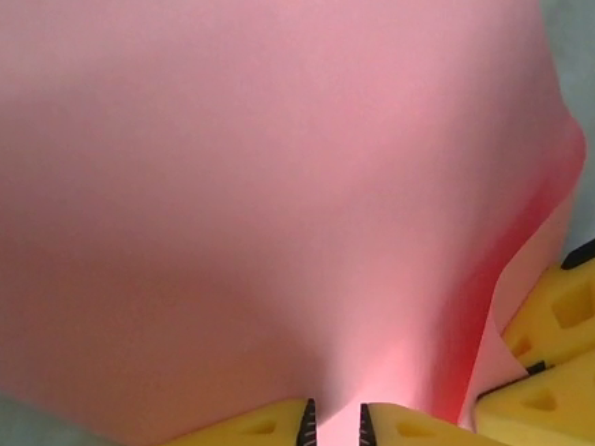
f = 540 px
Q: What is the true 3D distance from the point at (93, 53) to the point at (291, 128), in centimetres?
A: 2.8 cm
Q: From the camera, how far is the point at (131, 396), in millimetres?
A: 74 mm
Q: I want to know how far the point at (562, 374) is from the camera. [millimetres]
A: 92 mm
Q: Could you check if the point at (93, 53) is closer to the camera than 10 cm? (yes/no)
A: yes
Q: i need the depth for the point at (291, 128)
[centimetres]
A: 7.7 cm
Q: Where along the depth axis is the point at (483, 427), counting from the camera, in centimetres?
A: 9.8 cm
